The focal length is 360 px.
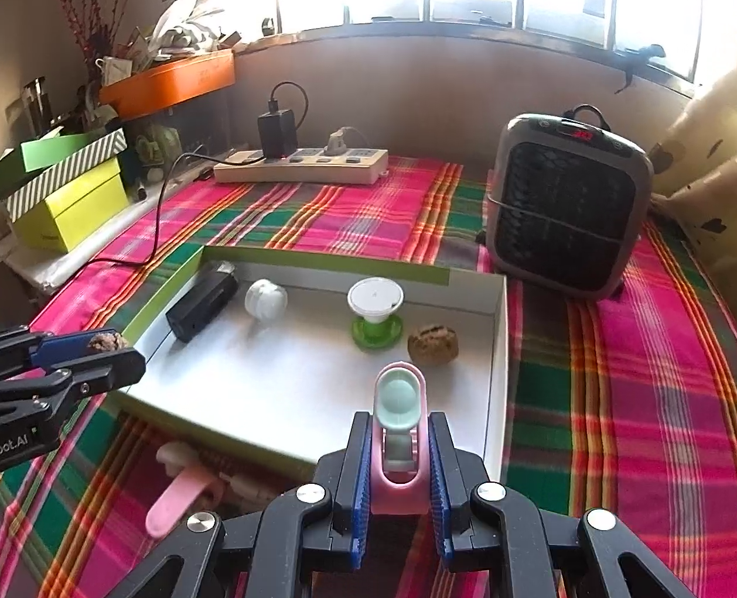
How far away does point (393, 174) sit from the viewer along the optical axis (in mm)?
464

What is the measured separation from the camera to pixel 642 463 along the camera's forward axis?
149 mm

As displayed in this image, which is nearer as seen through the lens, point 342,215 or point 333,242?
point 333,242

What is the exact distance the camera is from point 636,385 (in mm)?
191

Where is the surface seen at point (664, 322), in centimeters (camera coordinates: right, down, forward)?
(25.4, 1.3, 23.4)

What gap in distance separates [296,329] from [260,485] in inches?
4.56

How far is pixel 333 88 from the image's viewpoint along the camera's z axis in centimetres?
54.7

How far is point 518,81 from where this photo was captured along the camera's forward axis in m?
0.424

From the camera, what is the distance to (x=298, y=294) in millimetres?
274

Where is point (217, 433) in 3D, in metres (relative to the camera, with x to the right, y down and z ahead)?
(-0.072, 0.061, 0.150)

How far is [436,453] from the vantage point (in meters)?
0.091

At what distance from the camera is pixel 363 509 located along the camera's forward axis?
7.5 cm

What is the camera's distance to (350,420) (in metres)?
0.191

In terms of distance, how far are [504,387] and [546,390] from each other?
0.191ft

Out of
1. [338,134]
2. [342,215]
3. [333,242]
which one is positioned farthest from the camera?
[338,134]

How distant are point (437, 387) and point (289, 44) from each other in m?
0.634

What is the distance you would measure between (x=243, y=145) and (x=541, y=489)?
0.757 m

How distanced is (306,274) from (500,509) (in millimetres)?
228

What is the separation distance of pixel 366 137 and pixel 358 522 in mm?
605

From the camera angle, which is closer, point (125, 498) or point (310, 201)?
point (125, 498)

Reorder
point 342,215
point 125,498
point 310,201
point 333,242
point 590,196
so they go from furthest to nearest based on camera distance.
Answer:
point 310,201
point 342,215
point 333,242
point 590,196
point 125,498

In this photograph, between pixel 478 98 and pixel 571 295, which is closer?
pixel 571 295

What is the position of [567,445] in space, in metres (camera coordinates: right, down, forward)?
(0.110, 0.080, 0.167)
